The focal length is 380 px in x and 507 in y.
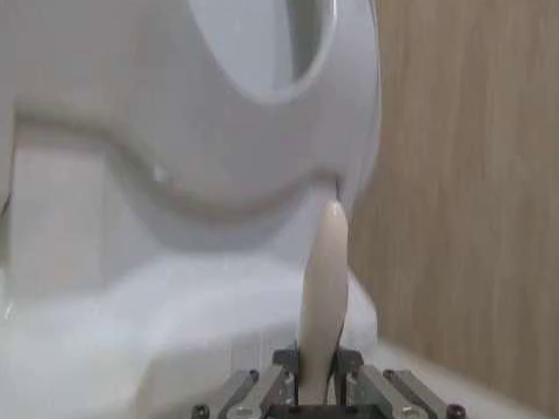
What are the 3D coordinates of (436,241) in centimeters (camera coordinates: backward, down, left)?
(-71.1, 4.6, -30.0)

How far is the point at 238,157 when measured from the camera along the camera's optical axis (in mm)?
344

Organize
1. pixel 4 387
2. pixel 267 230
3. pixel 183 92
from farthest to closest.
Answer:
pixel 267 230
pixel 183 92
pixel 4 387

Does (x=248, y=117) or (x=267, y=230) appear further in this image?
(x=267, y=230)

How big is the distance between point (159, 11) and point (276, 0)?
204 millimetres

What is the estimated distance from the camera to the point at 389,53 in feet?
2.641

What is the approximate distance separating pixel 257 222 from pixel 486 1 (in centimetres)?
55.9

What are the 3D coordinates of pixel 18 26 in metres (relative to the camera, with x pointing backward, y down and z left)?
(-0.229, -0.078, 0.149)

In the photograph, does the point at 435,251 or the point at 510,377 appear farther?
the point at 435,251

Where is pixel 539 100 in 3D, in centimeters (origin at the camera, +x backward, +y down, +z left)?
(-60.2, -13.4, -42.4)

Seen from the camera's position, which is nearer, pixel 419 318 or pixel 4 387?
pixel 4 387

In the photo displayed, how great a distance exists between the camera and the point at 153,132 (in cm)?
28.5

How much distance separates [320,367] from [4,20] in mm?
225

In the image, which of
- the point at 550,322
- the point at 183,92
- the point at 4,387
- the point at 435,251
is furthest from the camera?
the point at 435,251

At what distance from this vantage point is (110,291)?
0.279 m

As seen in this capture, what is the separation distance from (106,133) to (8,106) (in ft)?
0.178

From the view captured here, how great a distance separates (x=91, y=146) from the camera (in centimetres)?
26.6

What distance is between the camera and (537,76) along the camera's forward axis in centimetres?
60.6

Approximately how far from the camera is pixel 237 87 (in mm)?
322

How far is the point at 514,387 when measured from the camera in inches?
23.84

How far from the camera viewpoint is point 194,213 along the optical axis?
33.4 centimetres

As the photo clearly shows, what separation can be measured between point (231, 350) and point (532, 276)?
1.761 ft

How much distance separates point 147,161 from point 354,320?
0.793ft
